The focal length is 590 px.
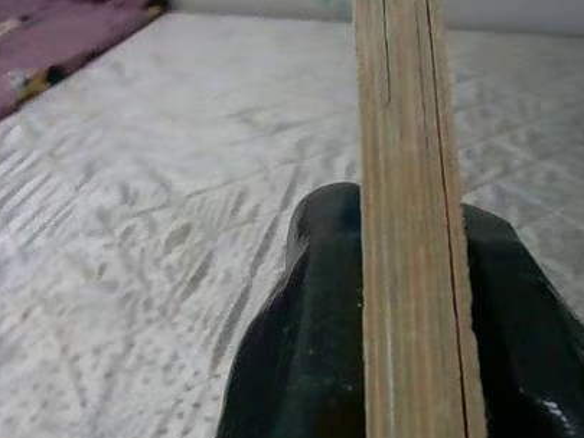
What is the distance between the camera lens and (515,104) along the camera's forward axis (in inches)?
38.28

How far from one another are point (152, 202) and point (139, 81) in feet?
1.353

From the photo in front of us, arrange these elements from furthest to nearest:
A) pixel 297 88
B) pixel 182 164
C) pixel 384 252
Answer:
1. pixel 297 88
2. pixel 182 164
3. pixel 384 252

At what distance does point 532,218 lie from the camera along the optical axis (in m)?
0.715

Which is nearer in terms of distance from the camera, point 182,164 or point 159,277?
point 159,277

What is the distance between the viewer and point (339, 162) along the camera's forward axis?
0.840m

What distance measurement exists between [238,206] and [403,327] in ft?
2.312

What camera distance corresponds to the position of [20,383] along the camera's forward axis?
1.832 feet

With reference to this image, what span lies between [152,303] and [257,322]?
57.8 centimetres

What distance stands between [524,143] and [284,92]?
42.1cm

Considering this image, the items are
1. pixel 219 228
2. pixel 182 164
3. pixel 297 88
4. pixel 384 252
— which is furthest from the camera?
pixel 297 88

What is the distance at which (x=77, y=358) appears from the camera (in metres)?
0.578

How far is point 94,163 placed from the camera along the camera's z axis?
870mm

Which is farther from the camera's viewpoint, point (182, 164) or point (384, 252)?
point (182, 164)

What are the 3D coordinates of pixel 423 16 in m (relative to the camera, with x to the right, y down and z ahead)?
(0.017, -0.027, 0.076)

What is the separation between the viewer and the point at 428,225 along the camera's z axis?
0.066 m

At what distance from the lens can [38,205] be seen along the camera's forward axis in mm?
792

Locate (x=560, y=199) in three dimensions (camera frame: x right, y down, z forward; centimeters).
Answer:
(35.5, -2.5, 74.5)

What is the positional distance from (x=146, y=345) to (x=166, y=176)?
1.004ft

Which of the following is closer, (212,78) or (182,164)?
(182,164)

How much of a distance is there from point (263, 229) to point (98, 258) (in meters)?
0.187

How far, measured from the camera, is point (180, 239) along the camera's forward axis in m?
0.713

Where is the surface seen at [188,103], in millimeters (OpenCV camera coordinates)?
(-177, -200, 1019)
